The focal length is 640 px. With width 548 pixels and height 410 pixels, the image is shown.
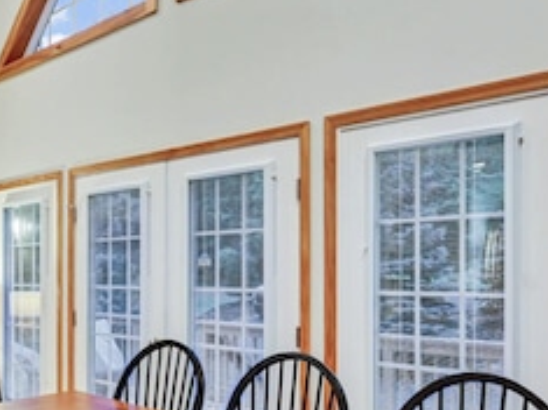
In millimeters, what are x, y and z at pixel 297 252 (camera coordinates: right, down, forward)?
(93, 243, 3172)

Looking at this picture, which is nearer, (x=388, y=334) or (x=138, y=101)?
(x=388, y=334)

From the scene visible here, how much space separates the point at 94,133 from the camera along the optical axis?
421 centimetres

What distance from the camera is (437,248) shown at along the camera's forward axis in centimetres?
279

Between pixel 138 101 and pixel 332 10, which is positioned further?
pixel 138 101

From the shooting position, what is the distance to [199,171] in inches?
142

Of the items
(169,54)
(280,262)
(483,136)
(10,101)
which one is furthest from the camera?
(10,101)

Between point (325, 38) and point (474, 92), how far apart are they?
80cm

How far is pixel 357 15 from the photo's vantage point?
10.3 ft

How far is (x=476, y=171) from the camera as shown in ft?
9.02

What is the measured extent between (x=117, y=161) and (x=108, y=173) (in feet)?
0.43

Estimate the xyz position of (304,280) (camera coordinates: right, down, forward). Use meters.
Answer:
(0.13, 0.37, 3.12)

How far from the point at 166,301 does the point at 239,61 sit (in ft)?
4.65

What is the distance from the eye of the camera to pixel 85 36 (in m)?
4.34

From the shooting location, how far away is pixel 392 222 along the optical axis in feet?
9.58

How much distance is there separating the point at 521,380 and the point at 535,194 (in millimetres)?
709

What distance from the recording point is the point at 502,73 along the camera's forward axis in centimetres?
273

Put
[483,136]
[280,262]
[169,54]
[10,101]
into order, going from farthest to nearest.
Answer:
[10,101] > [169,54] > [280,262] > [483,136]

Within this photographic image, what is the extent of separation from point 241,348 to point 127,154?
4.77 feet

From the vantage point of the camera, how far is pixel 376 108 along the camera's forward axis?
3.00 metres

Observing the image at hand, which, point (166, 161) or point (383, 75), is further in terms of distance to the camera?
point (166, 161)

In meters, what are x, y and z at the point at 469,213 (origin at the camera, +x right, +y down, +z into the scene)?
(0.76, 0.05, 2.74)

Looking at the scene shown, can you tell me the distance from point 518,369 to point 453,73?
1212 mm
